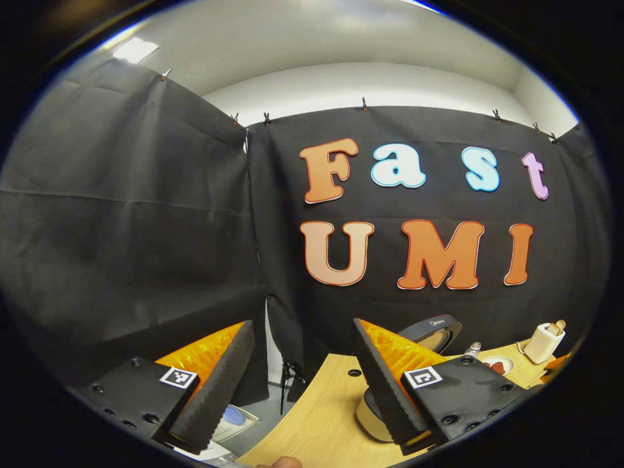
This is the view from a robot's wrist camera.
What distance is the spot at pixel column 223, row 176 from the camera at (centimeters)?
approx. 76.4 centimeters

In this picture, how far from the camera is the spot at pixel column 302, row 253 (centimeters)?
approx. 85.8 centimeters

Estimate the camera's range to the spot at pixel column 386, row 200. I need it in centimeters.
approx. 74.3 centimeters

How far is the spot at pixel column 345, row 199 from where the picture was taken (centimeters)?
approx. 79.3 centimeters

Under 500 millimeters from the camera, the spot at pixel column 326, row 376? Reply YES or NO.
NO

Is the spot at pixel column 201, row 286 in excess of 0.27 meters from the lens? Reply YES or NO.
YES

